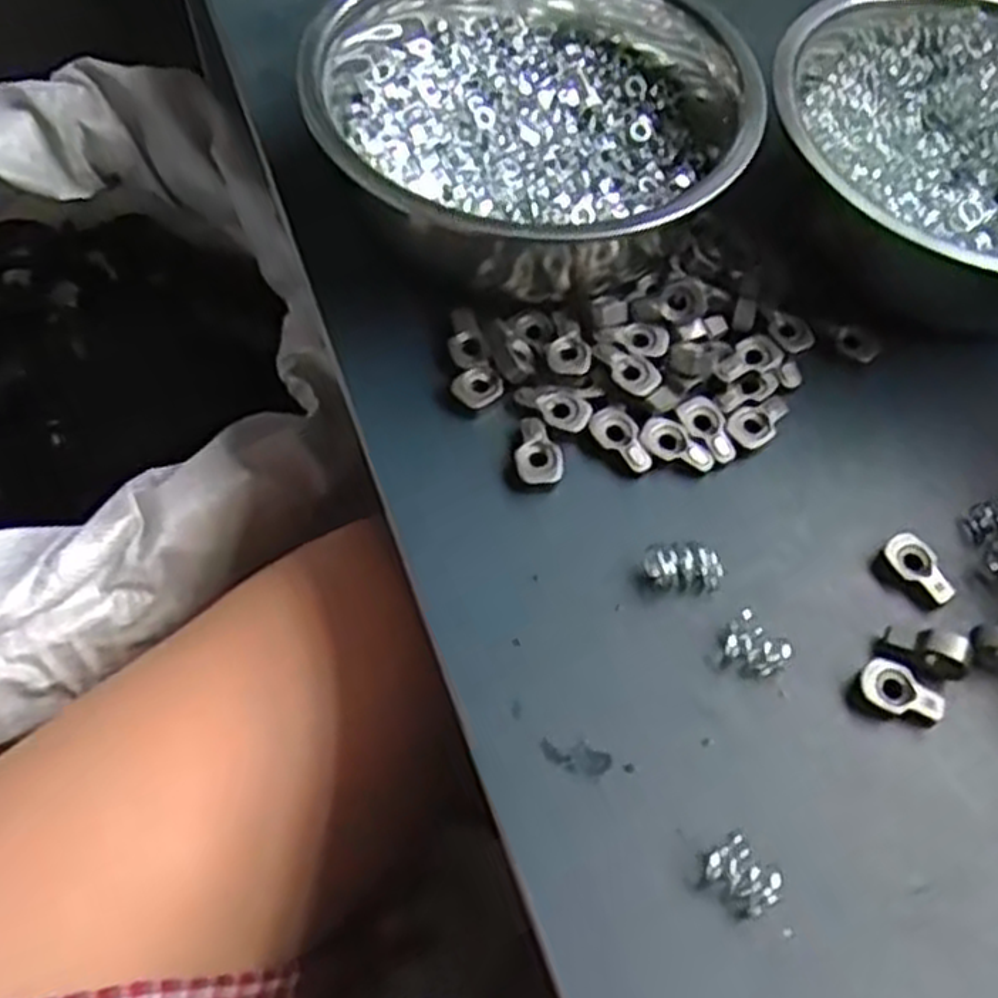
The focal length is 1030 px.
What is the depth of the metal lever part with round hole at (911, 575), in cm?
38.1
